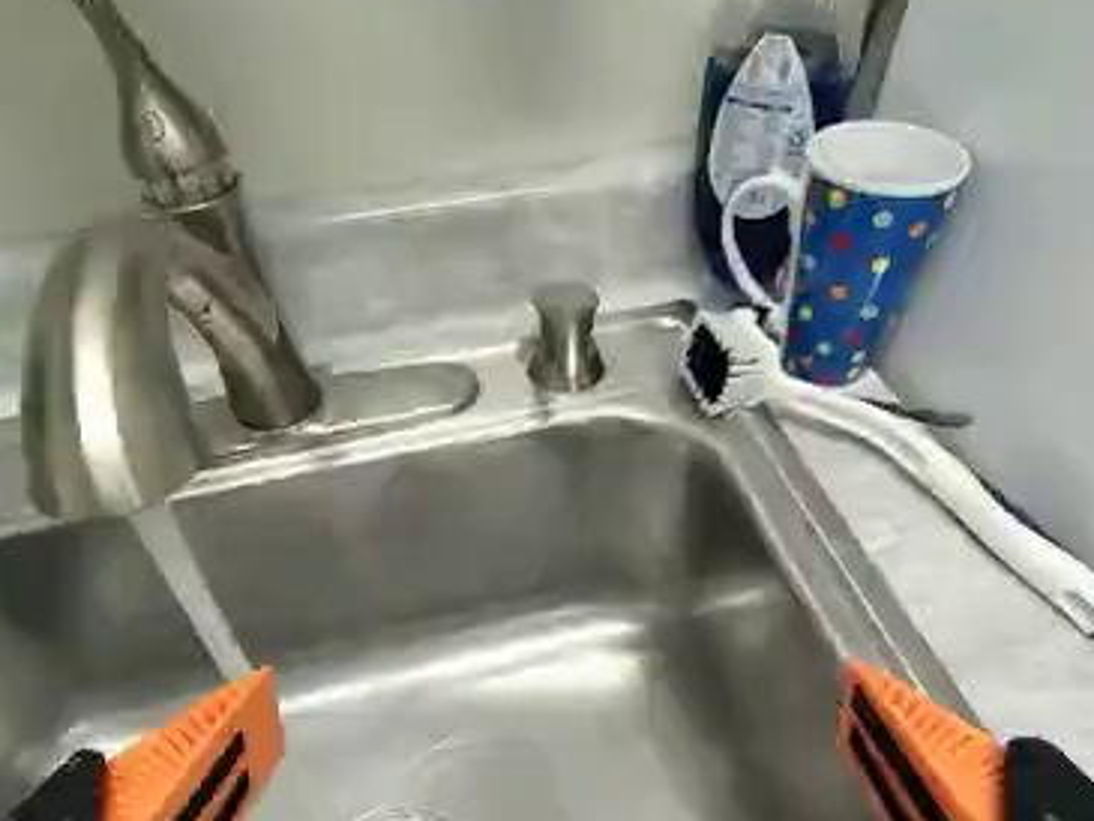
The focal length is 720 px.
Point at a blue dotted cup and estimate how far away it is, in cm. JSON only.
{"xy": [873, 190], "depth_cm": 37.7}
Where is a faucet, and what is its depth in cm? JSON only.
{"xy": [115, 444], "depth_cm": 20.8}
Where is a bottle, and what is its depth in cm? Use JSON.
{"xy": [780, 67], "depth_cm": 41.2}
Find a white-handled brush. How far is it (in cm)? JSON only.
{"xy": [726, 367], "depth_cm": 43.9}
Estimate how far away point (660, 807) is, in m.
0.52
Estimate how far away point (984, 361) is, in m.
0.42
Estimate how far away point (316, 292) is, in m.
0.50
